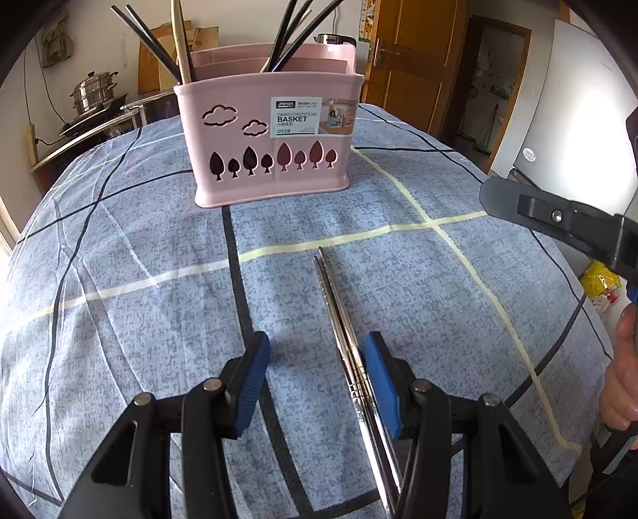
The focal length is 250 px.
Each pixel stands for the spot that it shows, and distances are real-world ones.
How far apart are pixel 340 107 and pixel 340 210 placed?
0.086 m

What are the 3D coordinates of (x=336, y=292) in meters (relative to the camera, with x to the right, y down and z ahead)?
(0.012, 0.010, 0.144)

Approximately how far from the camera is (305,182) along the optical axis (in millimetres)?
207

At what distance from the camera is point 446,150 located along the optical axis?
1.093ft

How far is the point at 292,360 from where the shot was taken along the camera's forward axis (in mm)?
119

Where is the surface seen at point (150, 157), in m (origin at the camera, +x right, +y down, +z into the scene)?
(-0.230, -0.164, 0.257)

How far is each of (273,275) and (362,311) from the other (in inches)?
2.28

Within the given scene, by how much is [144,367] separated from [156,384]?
0.013 meters

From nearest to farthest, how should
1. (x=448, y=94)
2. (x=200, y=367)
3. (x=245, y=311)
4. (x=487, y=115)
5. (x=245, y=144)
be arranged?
1. (x=200, y=367)
2. (x=245, y=311)
3. (x=245, y=144)
4. (x=448, y=94)
5. (x=487, y=115)

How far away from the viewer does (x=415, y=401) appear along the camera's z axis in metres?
0.071

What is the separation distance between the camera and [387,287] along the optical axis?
0.500ft

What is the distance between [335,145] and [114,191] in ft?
0.846

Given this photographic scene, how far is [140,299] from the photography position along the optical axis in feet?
0.426

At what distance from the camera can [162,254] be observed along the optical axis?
5.99 inches

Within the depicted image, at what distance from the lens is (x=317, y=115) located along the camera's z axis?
16.0 cm

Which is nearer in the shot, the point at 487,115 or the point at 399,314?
the point at 399,314

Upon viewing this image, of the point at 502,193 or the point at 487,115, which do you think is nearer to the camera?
the point at 502,193

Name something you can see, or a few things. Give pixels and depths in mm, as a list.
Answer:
- table (120,300): 127 mm
- pink basket (271,160): 184 mm
